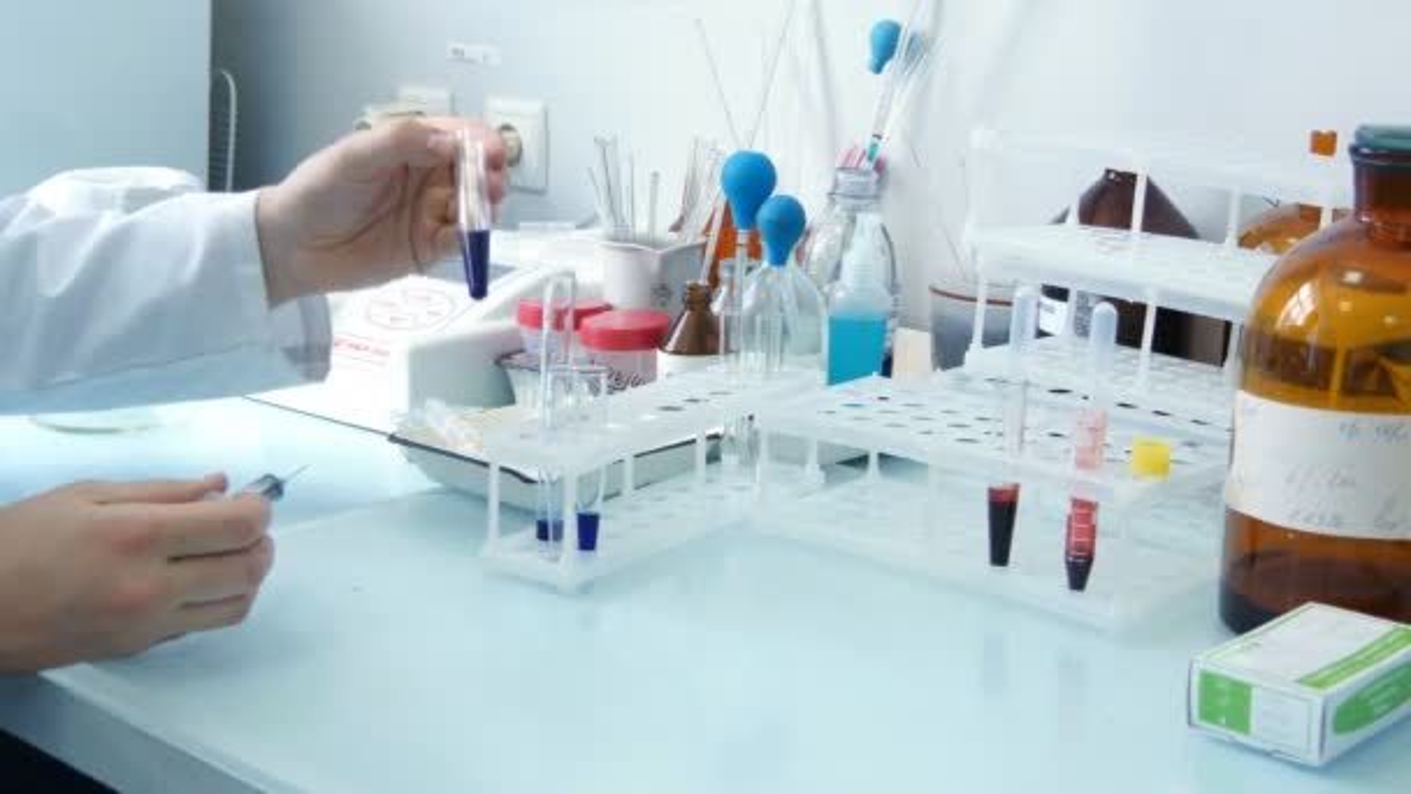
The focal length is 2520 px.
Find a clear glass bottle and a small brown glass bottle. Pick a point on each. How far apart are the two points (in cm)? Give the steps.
Clear glass bottle: at (843, 235), depth ≈ 145.7 cm
Small brown glass bottle: at (1131, 314), depth ≈ 135.4 cm
Offset across the image ≈ 15.7 cm
Depth offset = 145.7 - 135.4 = 10.3 cm
Total distance = sqrt(offset across the image^2 + depth offset^2) = sqrt(15.7^2 + 10.3^2) = 18.8 cm
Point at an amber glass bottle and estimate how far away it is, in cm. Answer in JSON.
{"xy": [1291, 214], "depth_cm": 130.4}
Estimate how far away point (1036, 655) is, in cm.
111.1
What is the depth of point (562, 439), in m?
1.17
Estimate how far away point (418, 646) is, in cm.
110.0
